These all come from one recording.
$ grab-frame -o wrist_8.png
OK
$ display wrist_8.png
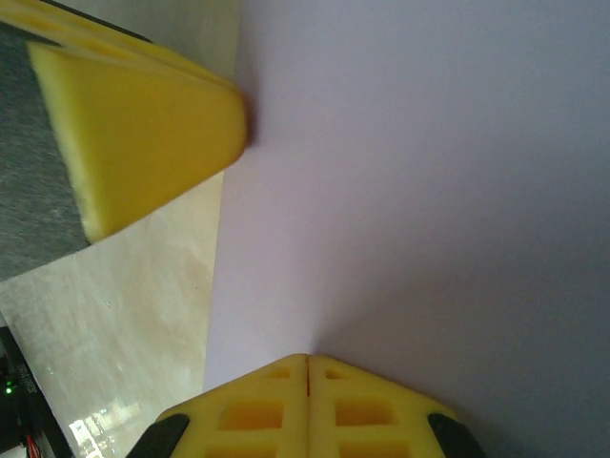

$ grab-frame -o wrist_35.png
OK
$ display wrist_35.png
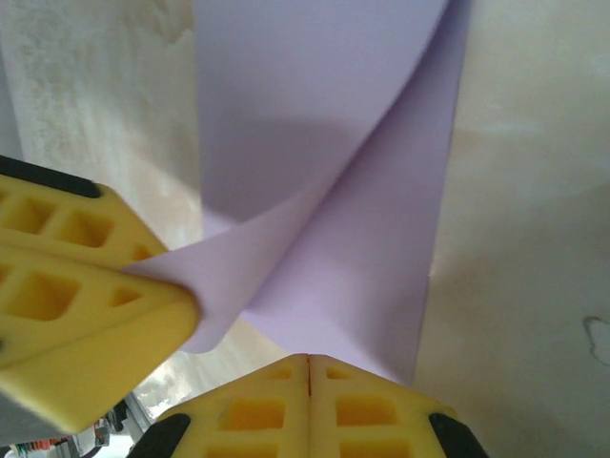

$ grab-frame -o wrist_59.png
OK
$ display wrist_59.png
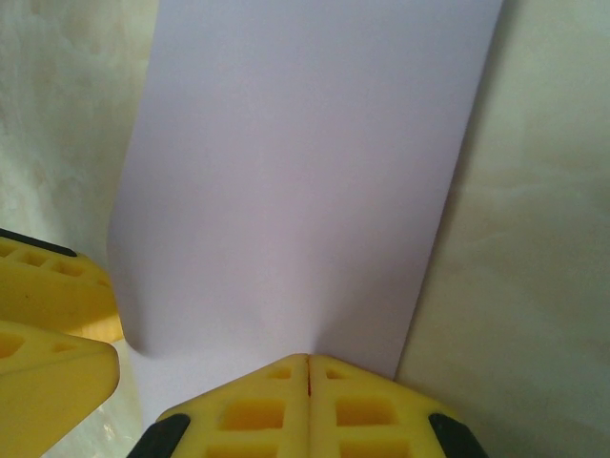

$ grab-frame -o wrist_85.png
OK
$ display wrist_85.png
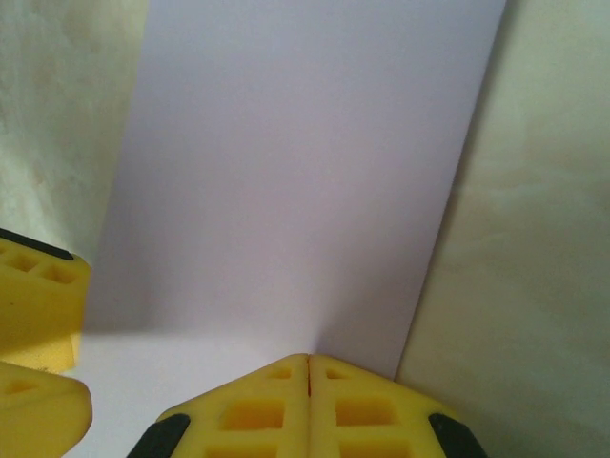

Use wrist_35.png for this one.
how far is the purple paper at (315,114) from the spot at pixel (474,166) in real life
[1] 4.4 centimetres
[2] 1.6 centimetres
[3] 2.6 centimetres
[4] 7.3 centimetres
[1]
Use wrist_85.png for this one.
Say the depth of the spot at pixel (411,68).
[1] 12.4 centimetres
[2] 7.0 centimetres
[2]
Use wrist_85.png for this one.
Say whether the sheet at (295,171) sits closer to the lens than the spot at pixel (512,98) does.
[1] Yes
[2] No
[2]
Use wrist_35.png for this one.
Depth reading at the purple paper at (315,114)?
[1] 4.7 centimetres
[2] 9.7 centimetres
[2]
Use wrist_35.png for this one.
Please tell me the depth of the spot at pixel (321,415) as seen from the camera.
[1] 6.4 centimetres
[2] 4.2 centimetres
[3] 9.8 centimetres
[1]
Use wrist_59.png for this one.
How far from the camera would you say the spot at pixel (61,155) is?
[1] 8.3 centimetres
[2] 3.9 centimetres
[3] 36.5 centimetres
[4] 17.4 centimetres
[4]
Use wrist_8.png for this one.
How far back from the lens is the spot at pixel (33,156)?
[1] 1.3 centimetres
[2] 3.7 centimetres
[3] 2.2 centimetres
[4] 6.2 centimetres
[4]
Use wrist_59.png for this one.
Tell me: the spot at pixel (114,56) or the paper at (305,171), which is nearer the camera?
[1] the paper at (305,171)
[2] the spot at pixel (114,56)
[1]
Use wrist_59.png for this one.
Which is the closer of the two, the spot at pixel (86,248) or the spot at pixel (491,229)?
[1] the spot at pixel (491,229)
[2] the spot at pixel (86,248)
[1]
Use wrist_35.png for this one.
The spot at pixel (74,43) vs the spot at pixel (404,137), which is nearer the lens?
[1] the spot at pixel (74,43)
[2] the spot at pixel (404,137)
[2]
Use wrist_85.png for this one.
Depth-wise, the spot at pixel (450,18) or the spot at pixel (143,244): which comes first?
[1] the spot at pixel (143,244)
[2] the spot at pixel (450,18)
[2]
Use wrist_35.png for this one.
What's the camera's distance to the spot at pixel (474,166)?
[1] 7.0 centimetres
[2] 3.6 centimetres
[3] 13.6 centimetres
[1]
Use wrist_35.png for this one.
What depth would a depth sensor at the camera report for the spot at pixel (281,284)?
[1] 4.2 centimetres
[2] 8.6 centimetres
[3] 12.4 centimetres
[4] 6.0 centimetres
[3]
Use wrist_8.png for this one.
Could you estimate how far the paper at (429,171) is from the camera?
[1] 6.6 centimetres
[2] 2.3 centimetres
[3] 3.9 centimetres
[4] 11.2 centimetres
[1]
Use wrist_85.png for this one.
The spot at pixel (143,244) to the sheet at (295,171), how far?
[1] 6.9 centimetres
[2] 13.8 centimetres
[1]
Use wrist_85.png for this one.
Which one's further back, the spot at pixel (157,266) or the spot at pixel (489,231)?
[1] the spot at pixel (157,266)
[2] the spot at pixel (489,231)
[1]
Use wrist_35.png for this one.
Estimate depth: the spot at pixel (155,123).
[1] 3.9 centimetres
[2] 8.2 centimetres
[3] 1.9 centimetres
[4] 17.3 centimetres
[4]
